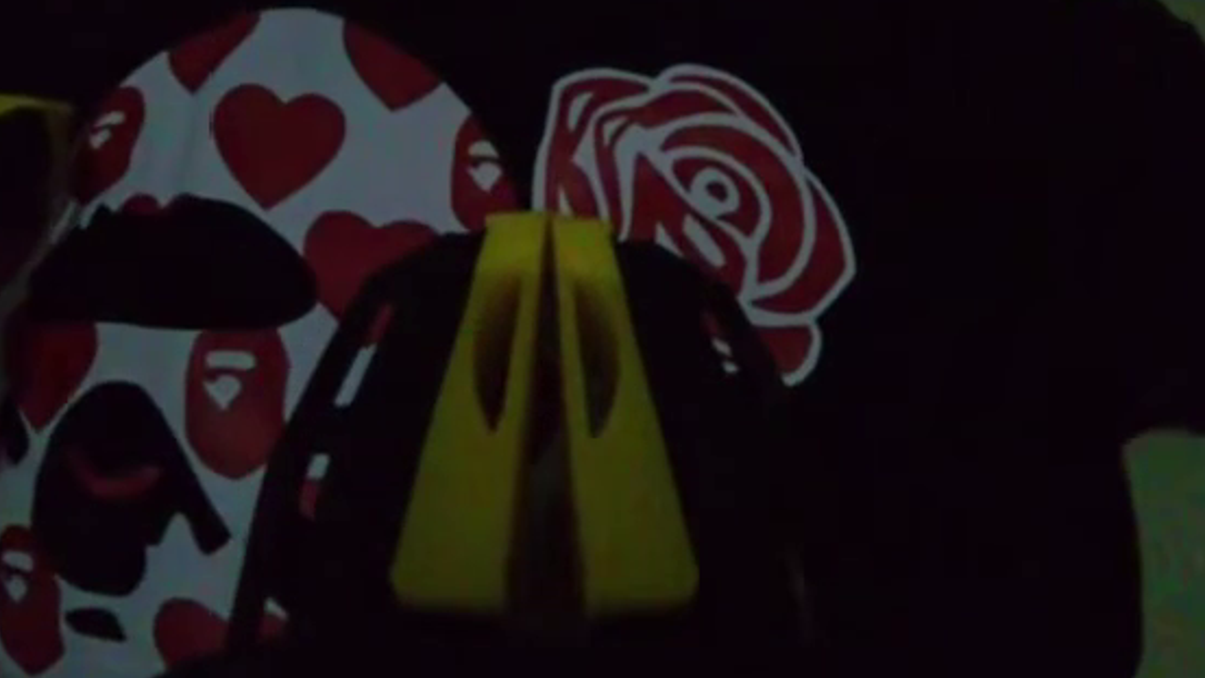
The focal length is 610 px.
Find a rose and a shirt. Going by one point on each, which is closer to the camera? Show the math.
Rose: at (702, 186), depth: about 21.8 cm
Shirt: at (931, 57), depth: about 24.2 cm
Depths: 21.8 < 24.2
Closer: rose
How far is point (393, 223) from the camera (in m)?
0.205
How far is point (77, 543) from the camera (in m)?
0.157
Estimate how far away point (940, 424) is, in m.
0.191
